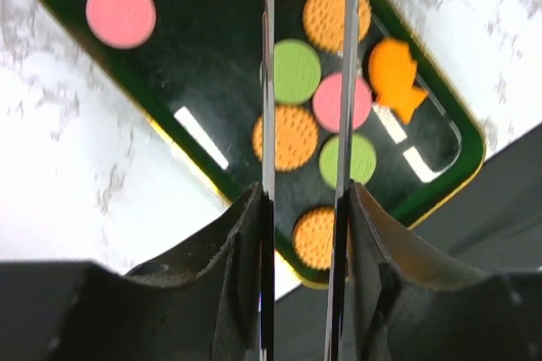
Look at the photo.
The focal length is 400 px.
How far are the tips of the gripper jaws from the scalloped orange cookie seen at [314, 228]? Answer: Distance is 16.8 cm.
